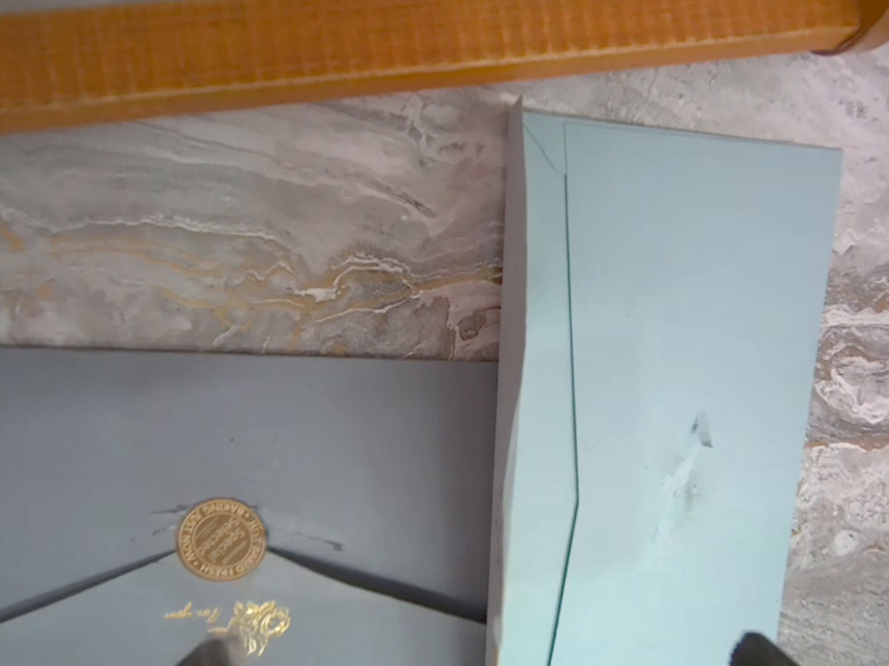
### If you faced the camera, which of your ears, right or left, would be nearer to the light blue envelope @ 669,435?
left

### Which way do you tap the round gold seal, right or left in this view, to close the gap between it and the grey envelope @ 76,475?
left

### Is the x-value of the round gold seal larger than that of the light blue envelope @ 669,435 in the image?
no

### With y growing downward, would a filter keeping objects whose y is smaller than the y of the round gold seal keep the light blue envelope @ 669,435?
yes

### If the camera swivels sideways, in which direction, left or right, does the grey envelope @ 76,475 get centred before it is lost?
left

